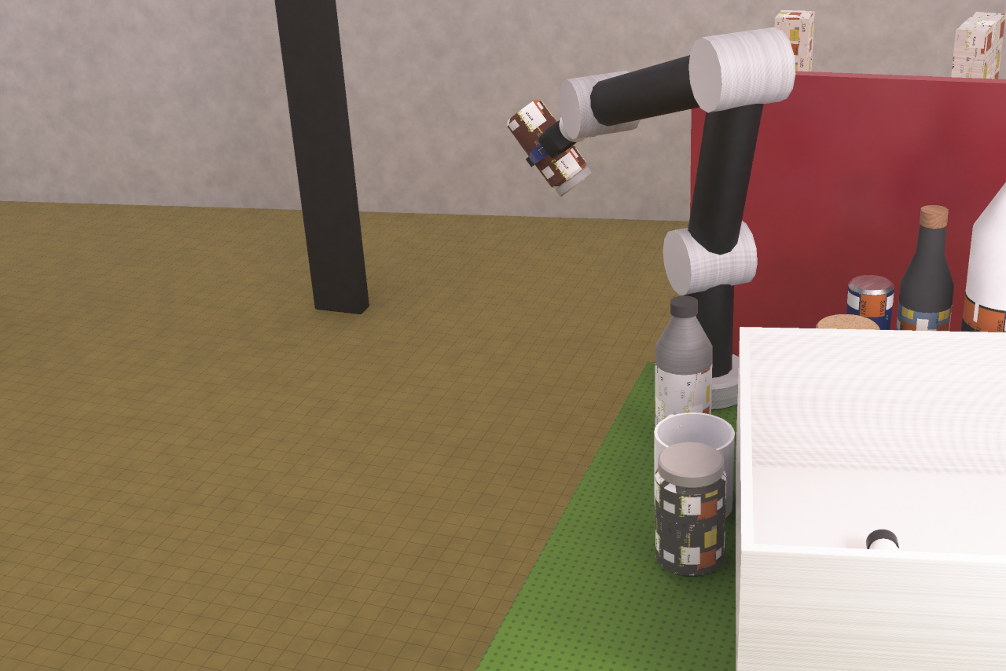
<question>Estimate the camera's range to the point at x=857, y=432. Give it in m. Return JSON.</question>
<answer>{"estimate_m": 1.40}</answer>
<question>Work out how far the jar near x=690, y=509 is from the camera's viewpoint. Give it in m. Return JSON.</question>
<answer>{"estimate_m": 1.23}</answer>
<question>Does the point at x=134, y=367 lie farther from the camera than the point at x=922, y=327? Return JSON.</question>
<answer>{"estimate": true}</answer>
